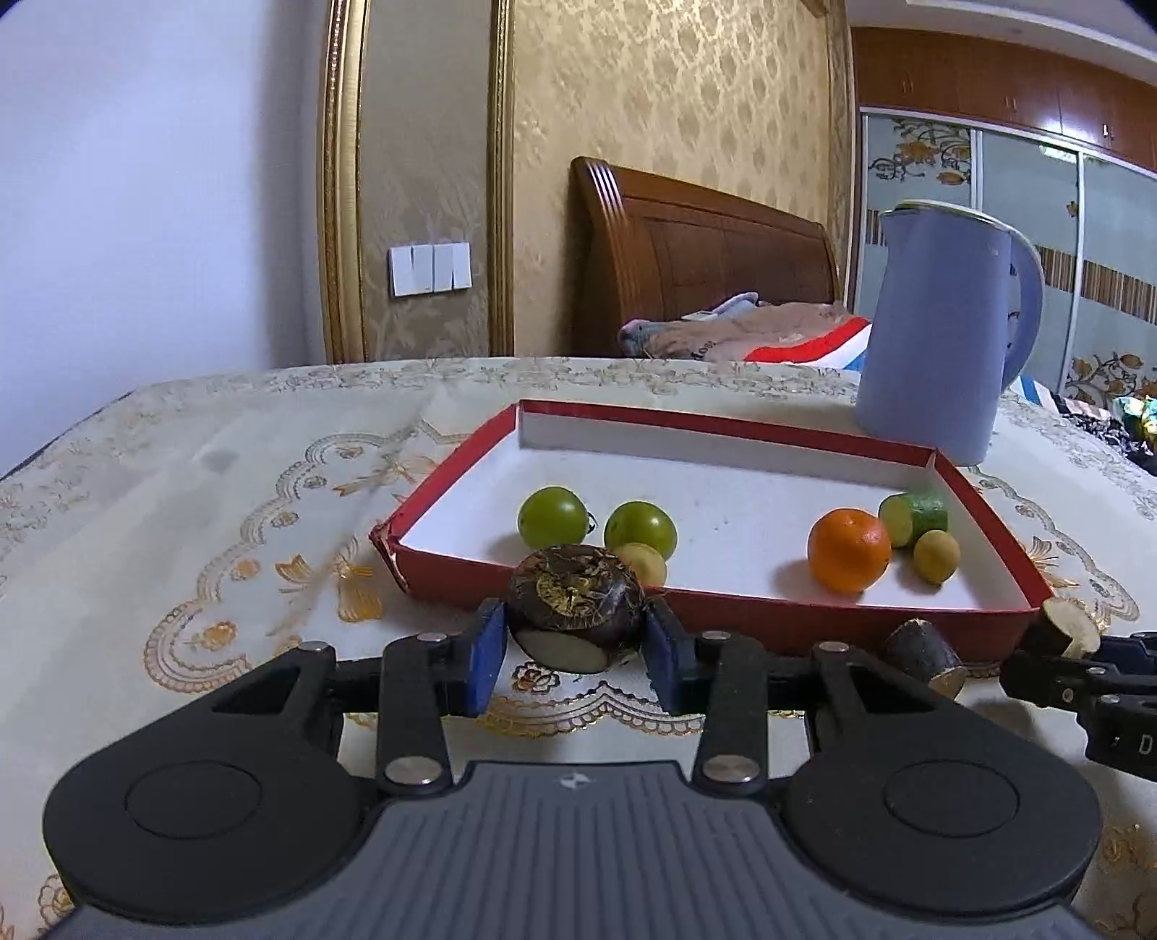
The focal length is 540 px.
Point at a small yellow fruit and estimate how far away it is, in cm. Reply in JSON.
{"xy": [938, 553], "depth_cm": 23.8}
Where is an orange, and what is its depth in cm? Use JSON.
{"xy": [850, 547], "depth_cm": 22.8}
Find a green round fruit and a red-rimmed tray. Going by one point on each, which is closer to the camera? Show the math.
Green round fruit: at (644, 523), depth ≈ 24.7 cm
Red-rimmed tray: at (745, 491), depth ≈ 33.8 cm
Depths: 24.7 < 33.8
Answer: green round fruit
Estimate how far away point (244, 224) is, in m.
0.709
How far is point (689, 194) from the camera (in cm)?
140.3
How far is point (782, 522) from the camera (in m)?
0.303
